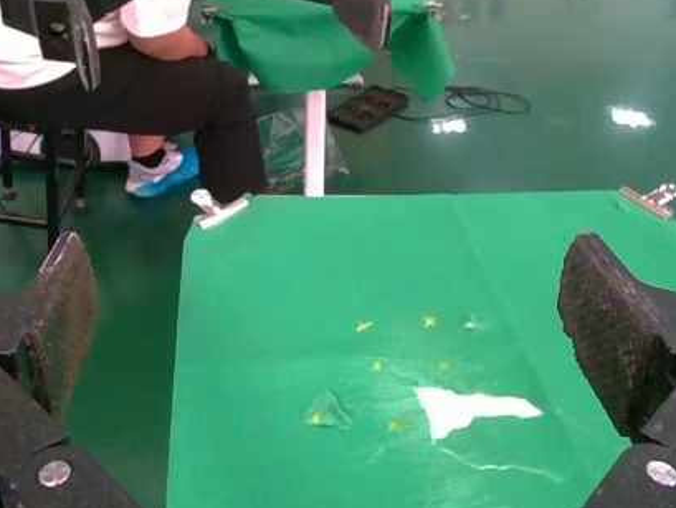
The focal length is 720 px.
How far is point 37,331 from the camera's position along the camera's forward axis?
110 mm

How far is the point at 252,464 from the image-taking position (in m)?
0.61

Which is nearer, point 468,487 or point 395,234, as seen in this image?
point 468,487

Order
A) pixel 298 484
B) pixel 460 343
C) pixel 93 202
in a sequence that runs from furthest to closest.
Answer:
pixel 93 202 → pixel 460 343 → pixel 298 484

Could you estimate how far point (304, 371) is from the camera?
0.69 meters

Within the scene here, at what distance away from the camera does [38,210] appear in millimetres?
1747

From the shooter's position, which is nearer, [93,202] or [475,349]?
[475,349]

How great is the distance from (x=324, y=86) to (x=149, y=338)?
0.65m

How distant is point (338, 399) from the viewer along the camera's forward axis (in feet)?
2.18

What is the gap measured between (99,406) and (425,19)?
1.09 metres

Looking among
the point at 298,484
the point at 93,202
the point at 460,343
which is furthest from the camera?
the point at 93,202

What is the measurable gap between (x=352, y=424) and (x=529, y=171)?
4.935 feet

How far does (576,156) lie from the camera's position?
2.08 m

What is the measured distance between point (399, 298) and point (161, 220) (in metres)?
1.16

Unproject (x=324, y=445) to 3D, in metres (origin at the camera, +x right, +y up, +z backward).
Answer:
(-0.013, -0.162, -0.625)

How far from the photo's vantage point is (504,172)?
1.99 m

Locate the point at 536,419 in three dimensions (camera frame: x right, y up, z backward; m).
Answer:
(0.172, -0.144, -0.659)

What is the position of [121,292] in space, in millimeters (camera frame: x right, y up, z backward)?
(-491, -85, -1602)

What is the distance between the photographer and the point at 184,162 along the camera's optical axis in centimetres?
187.8

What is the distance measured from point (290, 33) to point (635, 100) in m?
1.37

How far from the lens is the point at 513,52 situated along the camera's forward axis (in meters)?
2.61

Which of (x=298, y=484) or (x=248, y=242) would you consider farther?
(x=248, y=242)
